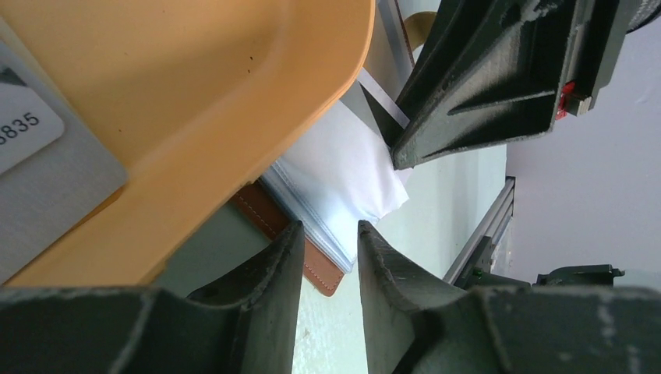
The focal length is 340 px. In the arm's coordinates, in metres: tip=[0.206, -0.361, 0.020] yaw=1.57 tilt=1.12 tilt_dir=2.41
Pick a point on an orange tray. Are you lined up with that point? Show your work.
Orange tray: pixel (198, 81)
Spot straight below the gripper: (317, 226)
Gap right in the image ≈ -0.050 m
Gap up in the image ≈ 0.059 m
Image right, in the arm's axes = (cos(yaw), sin(yaw)) = (cos(1.57), sin(1.57)) = (0.001, 1.000)
Image up, in the arm's axes = (-sin(yaw), cos(yaw)) = (-1.000, 0.001)
Move = gap right × image right + gap up × image up = -0.050 × (0.001, 1.000) + 0.059 × (-1.000, 0.001) = (-0.059, -0.050) m
Target = tip + move = (0.206, -0.361) + (-0.059, -0.050) = (0.147, -0.411) m
Distance to move = √((-0.059)² + (-0.050)²) = 0.077 m
Lined up (within 0.02 m)? 0.077 ≥ 0.02, so no
